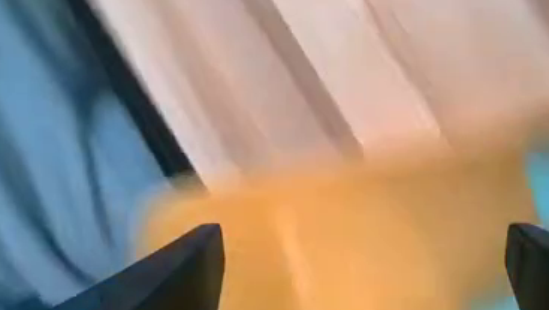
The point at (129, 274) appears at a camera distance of 8.2 centimeters.
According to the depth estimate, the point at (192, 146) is 27.4 centimeters from the camera.
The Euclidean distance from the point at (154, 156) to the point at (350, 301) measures 13.9 centimeters.
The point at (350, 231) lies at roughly 23.1 centimeters from the camera.
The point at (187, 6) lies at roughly 24.8 centimeters from the camera.
